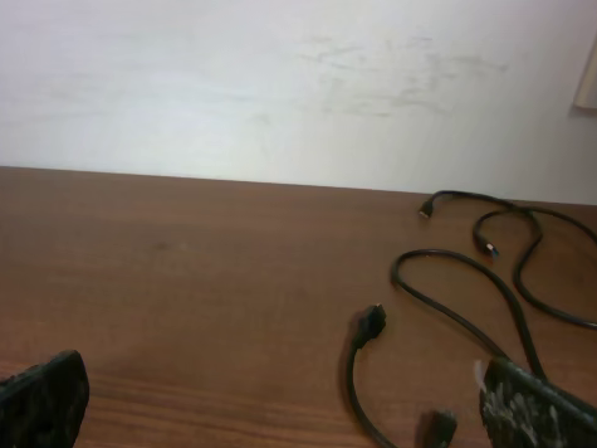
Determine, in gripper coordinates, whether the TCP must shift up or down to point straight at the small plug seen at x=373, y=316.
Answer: down
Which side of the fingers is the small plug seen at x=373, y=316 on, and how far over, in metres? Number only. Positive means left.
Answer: -0.075
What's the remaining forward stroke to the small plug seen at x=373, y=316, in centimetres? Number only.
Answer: 22.6
